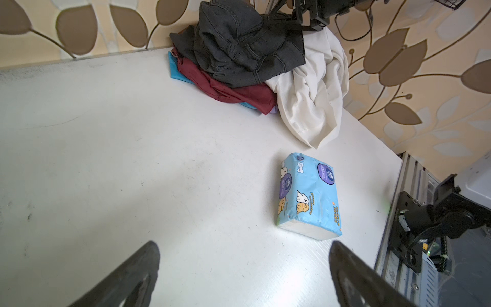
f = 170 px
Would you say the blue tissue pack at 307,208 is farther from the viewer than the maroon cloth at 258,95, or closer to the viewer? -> Closer
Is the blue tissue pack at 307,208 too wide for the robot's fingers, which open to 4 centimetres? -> Yes
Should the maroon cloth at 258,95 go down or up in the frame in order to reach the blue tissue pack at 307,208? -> Down
